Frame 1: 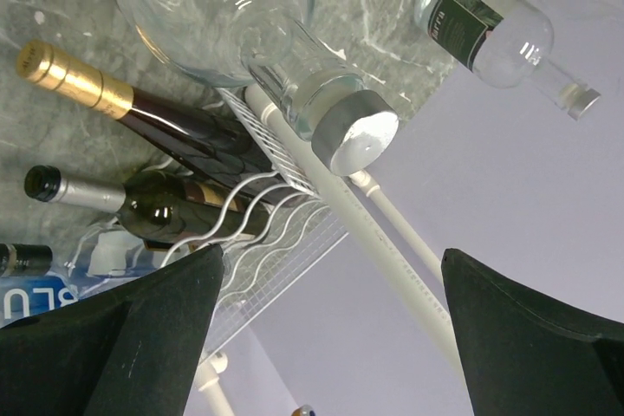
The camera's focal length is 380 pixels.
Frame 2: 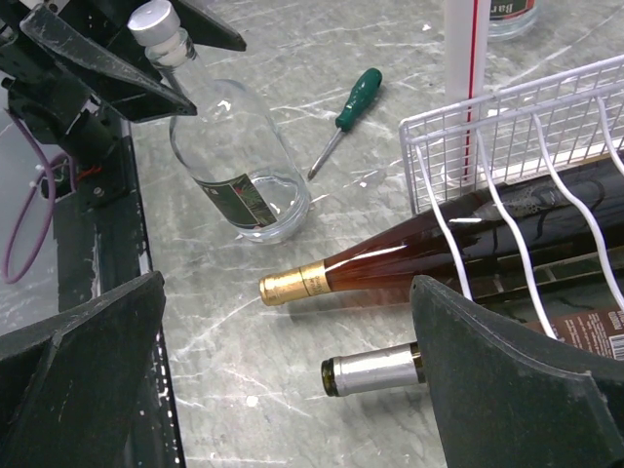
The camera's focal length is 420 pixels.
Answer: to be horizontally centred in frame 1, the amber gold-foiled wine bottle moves right.
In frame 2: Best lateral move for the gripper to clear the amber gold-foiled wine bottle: left.
